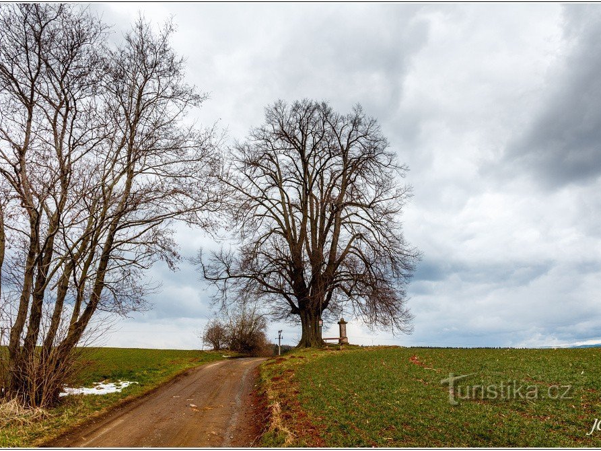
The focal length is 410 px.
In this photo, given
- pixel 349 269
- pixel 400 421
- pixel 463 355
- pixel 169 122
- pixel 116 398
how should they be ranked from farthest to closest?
pixel 349 269 → pixel 463 355 → pixel 169 122 → pixel 116 398 → pixel 400 421

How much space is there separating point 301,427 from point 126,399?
5950mm

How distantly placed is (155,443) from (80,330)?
440 centimetres

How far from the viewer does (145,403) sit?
1093cm

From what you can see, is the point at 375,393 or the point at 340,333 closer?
the point at 375,393

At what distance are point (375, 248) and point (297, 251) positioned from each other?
480 centimetres

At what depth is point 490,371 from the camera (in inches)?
463

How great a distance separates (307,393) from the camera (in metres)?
10.7

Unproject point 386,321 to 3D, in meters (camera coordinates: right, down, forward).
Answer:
(4.93, 5.50, 23.48)

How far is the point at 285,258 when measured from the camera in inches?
979

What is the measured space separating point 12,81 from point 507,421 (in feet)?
48.4

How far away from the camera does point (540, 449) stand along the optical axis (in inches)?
242

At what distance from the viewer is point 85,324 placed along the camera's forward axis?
426 inches

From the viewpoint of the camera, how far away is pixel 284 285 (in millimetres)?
25035

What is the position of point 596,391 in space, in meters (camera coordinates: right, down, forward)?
(6.48, 3.63, 9.03)

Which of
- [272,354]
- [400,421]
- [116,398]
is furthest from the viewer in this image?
[272,354]

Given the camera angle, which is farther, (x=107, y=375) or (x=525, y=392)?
(x=107, y=375)

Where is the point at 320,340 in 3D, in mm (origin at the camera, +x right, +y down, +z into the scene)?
(1159, 6921, 24504)

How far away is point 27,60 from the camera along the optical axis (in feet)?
38.1

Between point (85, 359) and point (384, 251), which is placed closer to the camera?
point (85, 359)

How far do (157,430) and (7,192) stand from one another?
22.4 ft

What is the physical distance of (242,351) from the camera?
3521 cm

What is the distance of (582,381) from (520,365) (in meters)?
2.49
